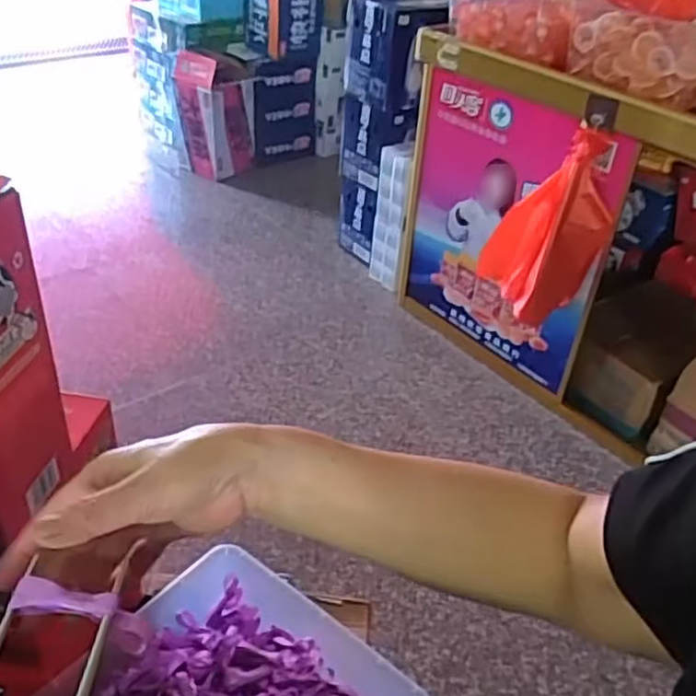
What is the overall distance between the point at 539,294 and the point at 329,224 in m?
1.12

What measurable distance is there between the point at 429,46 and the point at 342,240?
788mm

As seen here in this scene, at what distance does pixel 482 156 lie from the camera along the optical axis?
5.439ft

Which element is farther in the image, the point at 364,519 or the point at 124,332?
the point at 124,332

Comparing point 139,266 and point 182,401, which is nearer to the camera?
point 182,401

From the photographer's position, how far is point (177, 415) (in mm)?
1624

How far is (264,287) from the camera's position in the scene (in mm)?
2140

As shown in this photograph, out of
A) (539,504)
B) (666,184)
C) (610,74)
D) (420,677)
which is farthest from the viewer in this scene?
(666,184)

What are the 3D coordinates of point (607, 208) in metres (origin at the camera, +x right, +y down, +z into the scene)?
(0.532, -0.286, 1.443)

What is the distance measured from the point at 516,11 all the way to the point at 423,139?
378 mm

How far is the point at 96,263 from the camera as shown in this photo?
2143mm

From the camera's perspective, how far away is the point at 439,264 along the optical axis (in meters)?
1.91

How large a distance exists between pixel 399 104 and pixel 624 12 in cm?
68.3

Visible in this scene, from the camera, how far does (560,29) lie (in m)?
1.49

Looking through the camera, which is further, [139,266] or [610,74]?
[139,266]

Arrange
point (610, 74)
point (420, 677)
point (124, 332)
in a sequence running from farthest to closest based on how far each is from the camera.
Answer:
point (124, 332), point (610, 74), point (420, 677)

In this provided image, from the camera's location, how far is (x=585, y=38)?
4.784ft

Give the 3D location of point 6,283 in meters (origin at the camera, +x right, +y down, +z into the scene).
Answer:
(-0.231, -0.044, 0.476)

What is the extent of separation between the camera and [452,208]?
179.3 centimetres

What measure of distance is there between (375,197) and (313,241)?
35.5 centimetres

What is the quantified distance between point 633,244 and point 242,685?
186.1cm

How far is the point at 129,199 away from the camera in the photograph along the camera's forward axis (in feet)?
8.59

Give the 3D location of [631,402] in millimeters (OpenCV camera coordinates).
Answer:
(668, 129, 1660)
